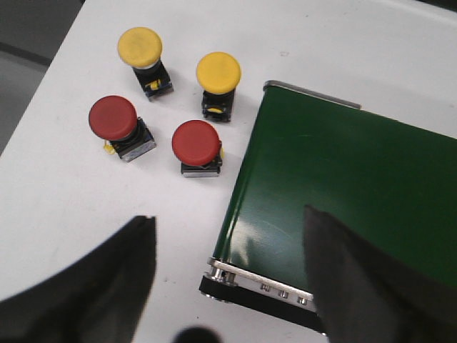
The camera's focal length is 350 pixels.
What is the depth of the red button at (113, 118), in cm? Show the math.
Real span ≈ 3.7 cm
Opposite edges: (89, 118), (136, 118)
Apparent span = 136 - 89 = 47 px
Depth = focal length × real span / apparent span = 350 × 3.7 / 47 = 27.6 cm
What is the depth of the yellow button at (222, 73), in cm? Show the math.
Real span ≈ 3.8 cm
Opposite edges: (196, 73), (240, 73)
Apparent span = 240 - 196 = 44 px
Depth = focal length × real span / apparent span = 350 × 3.8 / 44 = 30.2 cm
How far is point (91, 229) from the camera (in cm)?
33.4
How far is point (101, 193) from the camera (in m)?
0.34
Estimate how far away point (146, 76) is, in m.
0.33
